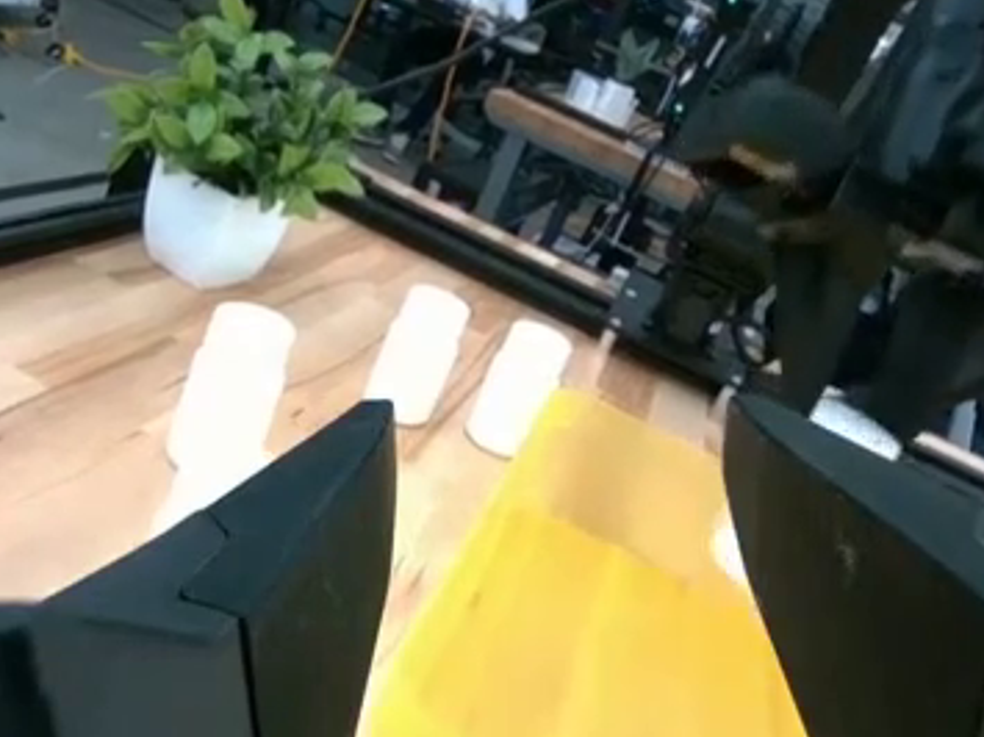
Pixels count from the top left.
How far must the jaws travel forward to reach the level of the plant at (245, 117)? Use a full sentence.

Ignoring sideways offset, the plant at (245, 117) is ahead of the fingertips along the gripper's axis by 414 mm.

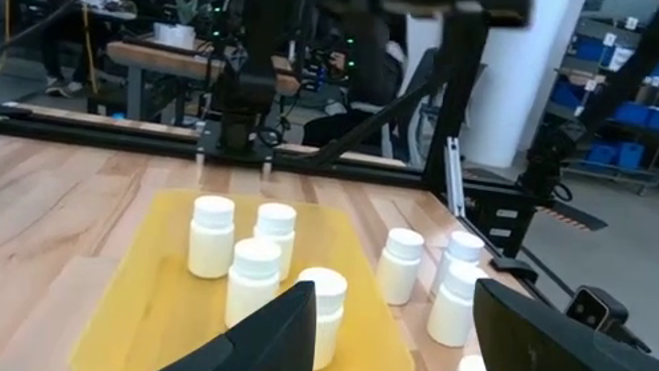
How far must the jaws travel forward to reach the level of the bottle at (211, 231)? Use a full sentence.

Ignoring sideways offset, the bottle at (211, 231) is ahead of the fingertips along the gripper's axis by 267 mm.

